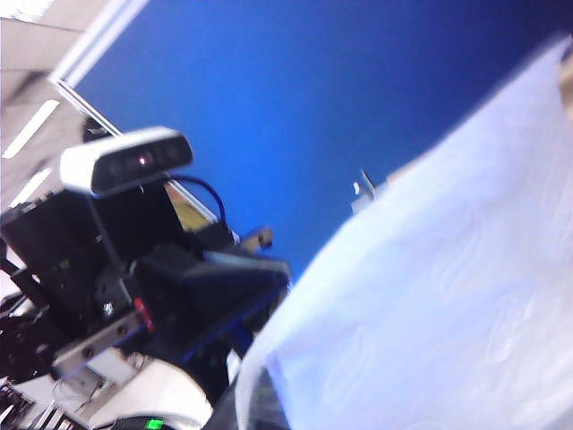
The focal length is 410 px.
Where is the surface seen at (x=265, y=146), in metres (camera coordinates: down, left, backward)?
(-0.087, 0.034, -0.524)

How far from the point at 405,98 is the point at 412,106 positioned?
0.043ft

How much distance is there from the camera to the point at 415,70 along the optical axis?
50.3cm

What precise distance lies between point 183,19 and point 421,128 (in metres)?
0.317

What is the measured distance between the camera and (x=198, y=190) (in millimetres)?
540

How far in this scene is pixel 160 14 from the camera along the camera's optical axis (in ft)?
1.540

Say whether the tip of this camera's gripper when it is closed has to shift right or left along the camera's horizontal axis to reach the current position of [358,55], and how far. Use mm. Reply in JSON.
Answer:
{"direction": "right", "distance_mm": 90}

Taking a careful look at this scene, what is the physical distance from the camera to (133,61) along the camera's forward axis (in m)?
0.484

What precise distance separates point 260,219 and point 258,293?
355mm

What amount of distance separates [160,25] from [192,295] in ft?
1.263

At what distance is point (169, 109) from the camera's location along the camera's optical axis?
0.505m

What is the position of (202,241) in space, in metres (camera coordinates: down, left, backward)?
(0.017, 0.054, -0.248)

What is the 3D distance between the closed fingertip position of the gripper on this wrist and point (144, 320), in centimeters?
14.1

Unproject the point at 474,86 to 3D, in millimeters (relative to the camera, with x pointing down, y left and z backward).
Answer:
(-159, -230, -513)

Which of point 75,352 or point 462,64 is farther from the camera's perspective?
point 462,64

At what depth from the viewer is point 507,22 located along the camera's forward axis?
49.3cm

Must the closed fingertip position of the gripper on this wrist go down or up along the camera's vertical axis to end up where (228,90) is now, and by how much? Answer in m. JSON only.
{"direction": "up", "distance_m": 0.189}

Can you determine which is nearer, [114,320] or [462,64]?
[114,320]

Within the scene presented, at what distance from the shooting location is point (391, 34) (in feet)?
1.604

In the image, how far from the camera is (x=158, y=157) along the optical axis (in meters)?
0.232

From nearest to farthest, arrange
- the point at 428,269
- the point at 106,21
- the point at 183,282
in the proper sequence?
the point at 428,269 → the point at 183,282 → the point at 106,21

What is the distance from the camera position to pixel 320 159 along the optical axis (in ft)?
1.748

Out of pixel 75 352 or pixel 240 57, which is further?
pixel 240 57

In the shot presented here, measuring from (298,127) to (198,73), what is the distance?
0.137 metres

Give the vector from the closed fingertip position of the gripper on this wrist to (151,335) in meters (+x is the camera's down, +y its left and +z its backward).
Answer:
(0.028, 0.066, -0.124)

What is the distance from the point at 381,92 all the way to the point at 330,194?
0.474 feet

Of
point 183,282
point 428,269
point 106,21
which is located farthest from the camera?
point 106,21
